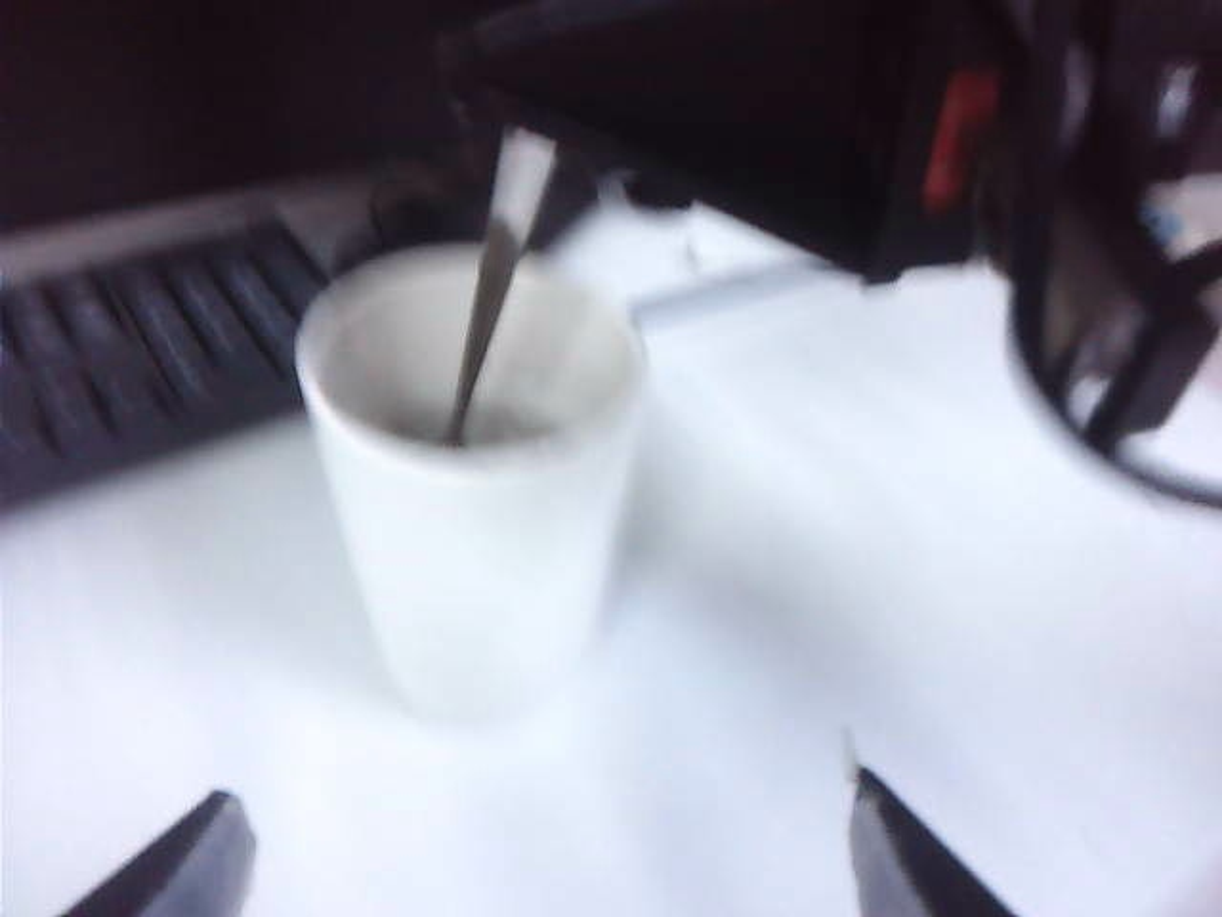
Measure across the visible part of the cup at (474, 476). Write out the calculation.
True span ≈ 7.5 cm
Edges: (338, 515), (638, 431)
Apparent span = √((638 - 338)² + (515 - 431)²) = 312 px
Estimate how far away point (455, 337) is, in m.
0.246
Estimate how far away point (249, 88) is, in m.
0.310
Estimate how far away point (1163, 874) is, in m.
0.257
